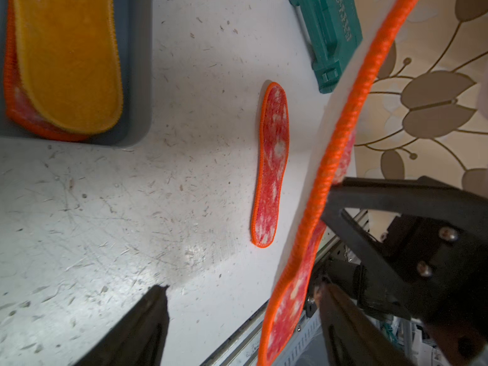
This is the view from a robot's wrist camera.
Q: If the gripper is at the image centre, which way, right or left, must it move in the image to get away from the yellow insole @ (68,63)?
A: Right.
Q: If the yellow insole @ (68,63) were removed, would the number of items to the left of the gripper, from the camera's view, go down?
A: Yes.
Q: Sorting the mottled red-white fabric insole @ (274,136) and the yellow insole @ (68,63) by pixel row counted from the top, largest first, which ends up first in the list: the yellow insole @ (68,63) or the mottled red-white fabric insole @ (274,136)?
A: The mottled red-white fabric insole.
